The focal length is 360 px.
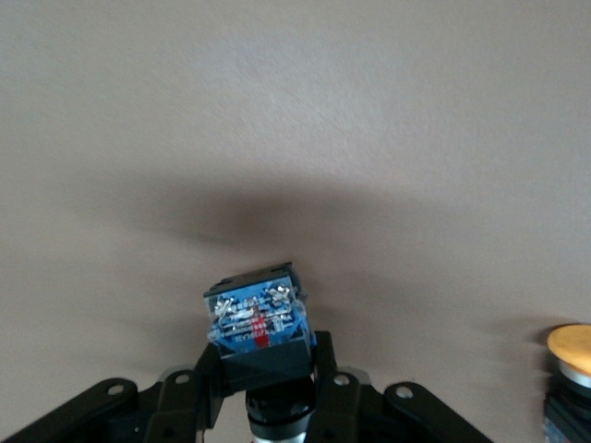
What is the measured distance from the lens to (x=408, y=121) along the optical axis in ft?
0.567

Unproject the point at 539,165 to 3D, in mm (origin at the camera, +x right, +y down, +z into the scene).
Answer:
(121, -29, 177)

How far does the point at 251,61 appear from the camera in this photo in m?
0.168

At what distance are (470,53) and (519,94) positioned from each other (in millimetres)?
31

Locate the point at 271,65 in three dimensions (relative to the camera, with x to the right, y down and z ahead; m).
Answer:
(-0.012, -0.075, 0.168)

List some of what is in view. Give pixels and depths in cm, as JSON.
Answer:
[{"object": "orange-yellow capped pushbutton", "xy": [572, 355], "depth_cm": 17.3}, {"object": "button", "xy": [260, 326], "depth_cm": 13.6}]

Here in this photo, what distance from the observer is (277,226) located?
0.597 feet

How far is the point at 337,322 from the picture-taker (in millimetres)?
191

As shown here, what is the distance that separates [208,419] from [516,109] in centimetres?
19.1

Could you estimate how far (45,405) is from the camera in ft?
0.655

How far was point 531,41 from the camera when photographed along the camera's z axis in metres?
0.167

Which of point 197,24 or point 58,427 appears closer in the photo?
point 58,427

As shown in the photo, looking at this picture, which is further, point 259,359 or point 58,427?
point 259,359

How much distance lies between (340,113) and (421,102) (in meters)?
0.039

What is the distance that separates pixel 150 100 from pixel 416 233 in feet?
0.484

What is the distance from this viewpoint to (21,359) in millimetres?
195

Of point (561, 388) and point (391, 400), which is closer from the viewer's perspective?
point (391, 400)

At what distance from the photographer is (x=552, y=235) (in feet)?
0.600
